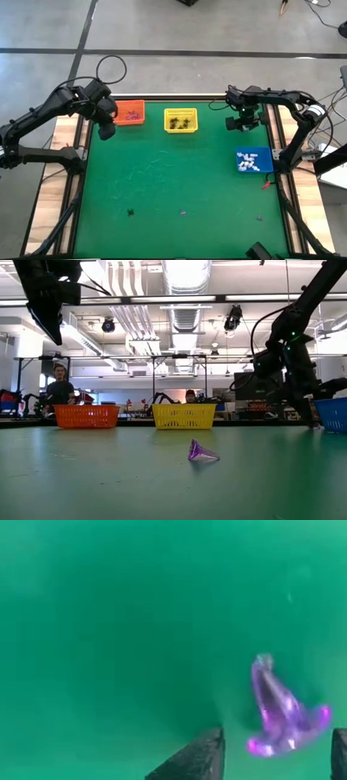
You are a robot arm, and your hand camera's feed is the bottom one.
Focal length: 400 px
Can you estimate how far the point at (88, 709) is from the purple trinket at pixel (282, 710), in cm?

About 5.0 centimetres.

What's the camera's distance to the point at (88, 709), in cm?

About 10.5 centimetres.

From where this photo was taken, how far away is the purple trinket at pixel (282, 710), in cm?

About 10.5 centimetres.

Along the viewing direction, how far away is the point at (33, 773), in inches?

About 4.4 inches.

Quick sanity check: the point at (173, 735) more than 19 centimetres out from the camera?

No.

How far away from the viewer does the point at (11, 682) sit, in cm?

About 10.2 centimetres.

